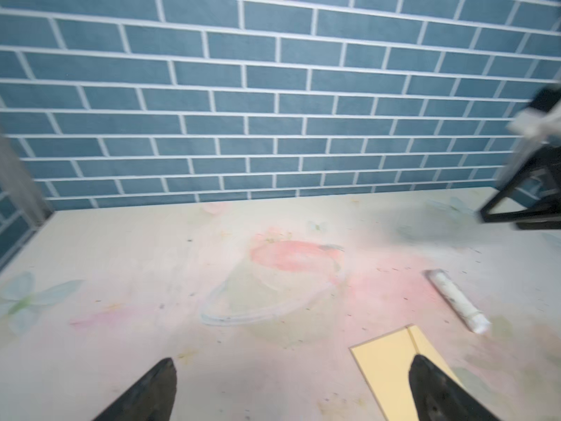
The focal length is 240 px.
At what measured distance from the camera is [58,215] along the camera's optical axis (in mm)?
502

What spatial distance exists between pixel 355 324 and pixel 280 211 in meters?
0.282

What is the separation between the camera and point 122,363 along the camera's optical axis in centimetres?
28.1

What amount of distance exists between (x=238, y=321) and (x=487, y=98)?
28.58 inches

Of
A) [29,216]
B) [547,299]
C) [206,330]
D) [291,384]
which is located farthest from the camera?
[29,216]

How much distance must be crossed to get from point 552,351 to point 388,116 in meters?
0.477

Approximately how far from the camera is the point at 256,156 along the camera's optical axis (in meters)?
0.550

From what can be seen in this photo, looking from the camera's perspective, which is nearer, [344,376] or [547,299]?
[344,376]

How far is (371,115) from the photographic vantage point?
1.775 ft

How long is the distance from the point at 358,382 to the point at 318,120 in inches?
18.08

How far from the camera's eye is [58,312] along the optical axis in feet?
1.095

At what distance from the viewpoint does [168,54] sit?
17.01 inches

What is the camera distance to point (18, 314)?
33.0 centimetres

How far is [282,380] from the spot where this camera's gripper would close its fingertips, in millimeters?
221

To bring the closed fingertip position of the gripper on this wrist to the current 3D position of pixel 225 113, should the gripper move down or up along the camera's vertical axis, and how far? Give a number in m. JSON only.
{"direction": "up", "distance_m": 0.236}

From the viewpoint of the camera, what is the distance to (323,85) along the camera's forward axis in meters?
0.495

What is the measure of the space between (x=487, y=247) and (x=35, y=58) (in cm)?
86.8

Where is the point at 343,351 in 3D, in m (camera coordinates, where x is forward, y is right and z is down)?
(0.294, 0.084, 0.174)

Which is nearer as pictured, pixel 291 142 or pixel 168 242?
pixel 168 242

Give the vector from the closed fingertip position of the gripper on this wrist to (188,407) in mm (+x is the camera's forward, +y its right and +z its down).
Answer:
(156, -102, 141)

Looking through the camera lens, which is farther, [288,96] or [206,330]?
[288,96]

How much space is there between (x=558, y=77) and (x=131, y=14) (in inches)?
35.98

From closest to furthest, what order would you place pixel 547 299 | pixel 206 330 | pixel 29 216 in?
pixel 206 330
pixel 547 299
pixel 29 216

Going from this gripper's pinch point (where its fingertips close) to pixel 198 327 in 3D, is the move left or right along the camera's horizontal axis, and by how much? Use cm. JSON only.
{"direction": "left", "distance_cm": 11.5}

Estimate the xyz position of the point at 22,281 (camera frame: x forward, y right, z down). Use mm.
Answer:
(374, -395, 102)

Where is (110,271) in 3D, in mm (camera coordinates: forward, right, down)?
(393, -276, 93)

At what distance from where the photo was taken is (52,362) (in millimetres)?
282
